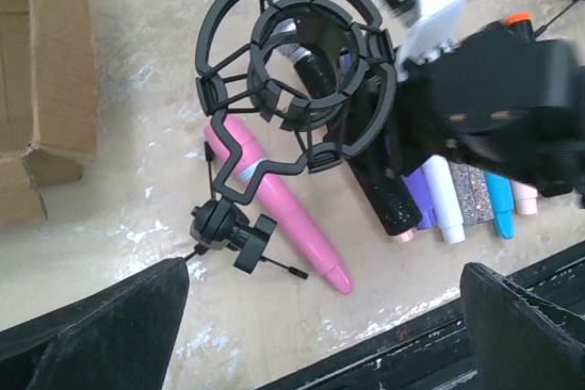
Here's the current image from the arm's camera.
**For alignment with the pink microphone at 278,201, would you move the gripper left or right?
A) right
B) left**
B)

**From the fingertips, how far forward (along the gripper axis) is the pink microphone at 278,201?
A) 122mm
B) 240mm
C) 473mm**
B)

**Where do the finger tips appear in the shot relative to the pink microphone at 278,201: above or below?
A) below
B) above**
A)

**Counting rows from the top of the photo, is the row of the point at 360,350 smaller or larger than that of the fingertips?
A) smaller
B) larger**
B)

